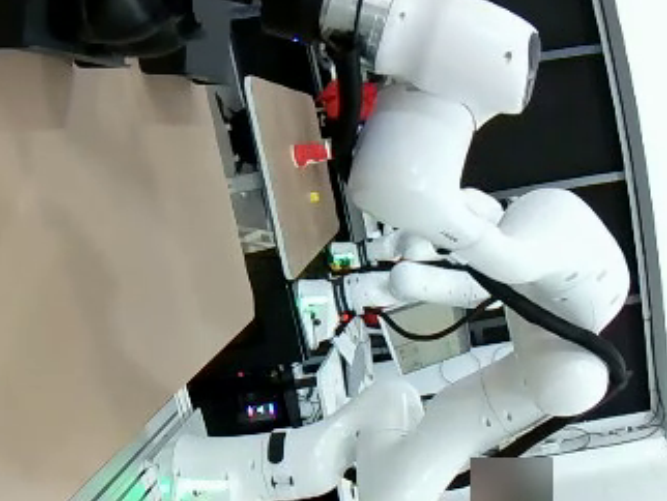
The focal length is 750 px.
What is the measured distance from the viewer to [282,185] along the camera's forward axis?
2.167 m

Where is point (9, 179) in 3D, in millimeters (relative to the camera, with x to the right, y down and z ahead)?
(-275, -66, 600)

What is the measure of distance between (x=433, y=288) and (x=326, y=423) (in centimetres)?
109.5

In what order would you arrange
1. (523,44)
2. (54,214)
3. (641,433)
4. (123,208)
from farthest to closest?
(641,433)
(123,208)
(54,214)
(523,44)

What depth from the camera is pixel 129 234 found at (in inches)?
32.65

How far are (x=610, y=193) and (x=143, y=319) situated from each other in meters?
3.754

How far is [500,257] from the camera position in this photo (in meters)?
0.680

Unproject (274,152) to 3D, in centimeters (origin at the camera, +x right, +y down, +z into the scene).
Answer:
(-16.8, -28.5, 215.5)

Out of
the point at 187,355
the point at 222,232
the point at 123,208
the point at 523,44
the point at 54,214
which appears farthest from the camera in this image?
the point at 222,232

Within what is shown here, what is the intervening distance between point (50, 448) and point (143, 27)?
35.9 centimetres

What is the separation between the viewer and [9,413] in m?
0.531

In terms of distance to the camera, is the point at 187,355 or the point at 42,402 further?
the point at 187,355

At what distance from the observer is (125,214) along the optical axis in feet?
2.734

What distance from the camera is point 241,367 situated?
2188 mm

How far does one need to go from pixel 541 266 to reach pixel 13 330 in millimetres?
475

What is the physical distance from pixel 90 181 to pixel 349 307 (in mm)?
1613

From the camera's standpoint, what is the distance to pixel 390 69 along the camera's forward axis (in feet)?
1.959

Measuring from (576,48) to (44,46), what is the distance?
3.890m

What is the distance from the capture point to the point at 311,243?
2.388 meters

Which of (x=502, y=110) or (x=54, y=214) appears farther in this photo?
(x=54, y=214)

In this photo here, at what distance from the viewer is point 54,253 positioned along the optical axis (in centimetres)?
65.7

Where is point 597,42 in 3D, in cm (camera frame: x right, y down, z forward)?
(147.7, -119.5, 396.5)

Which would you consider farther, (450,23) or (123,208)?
(123,208)
